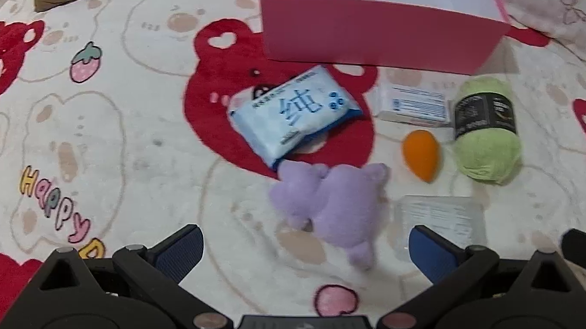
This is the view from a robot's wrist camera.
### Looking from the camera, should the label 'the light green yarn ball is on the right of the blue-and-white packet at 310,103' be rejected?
No

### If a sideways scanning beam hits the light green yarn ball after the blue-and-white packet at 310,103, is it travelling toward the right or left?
Right

